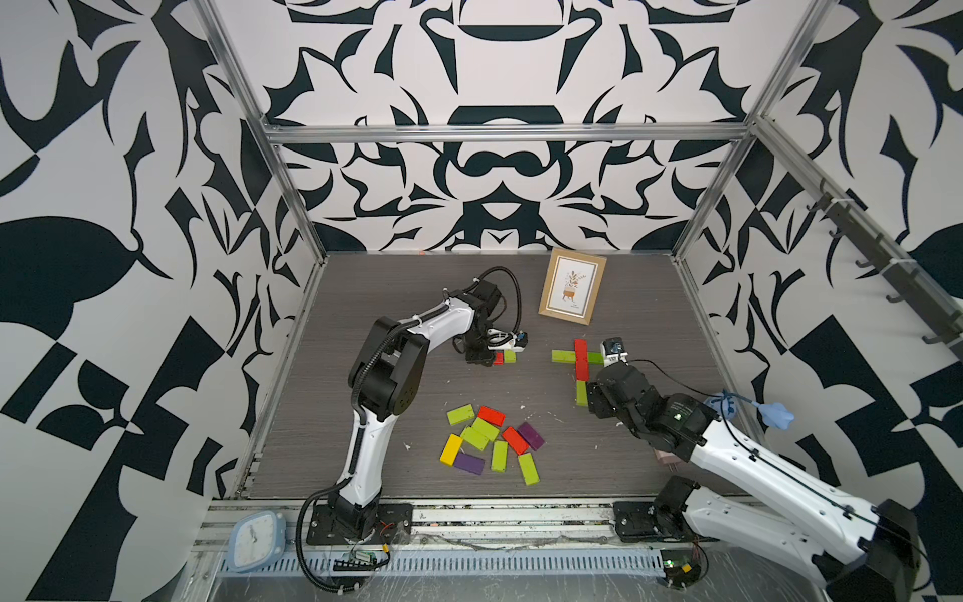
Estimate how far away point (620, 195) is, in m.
1.123
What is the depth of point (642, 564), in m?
0.720
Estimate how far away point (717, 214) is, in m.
1.092
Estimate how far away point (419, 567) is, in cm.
71.4
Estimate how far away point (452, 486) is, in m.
0.805
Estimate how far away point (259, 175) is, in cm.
98.2
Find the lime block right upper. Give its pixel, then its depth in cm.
(558, 356), 98.5 cm
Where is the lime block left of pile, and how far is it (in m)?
(462, 414), 0.891 m
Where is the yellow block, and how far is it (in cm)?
(449, 453), 83.7 cm
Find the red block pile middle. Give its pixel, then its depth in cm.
(491, 416), 88.6 cm
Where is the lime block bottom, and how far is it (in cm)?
(526, 461), 82.5 cm
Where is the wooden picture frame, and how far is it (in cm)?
(572, 285), 103.5 cm
